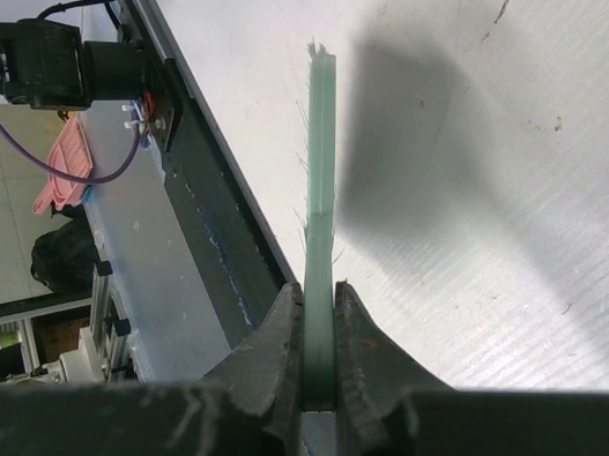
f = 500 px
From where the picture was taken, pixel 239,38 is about 38.4 cm away.
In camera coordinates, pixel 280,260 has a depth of 40.1 cm.
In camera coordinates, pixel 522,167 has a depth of 20.3 cm.
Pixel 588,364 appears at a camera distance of 19.1 cm.
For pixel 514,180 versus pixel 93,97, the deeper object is pixel 93,97.
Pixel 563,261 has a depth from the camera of 19.5 cm.
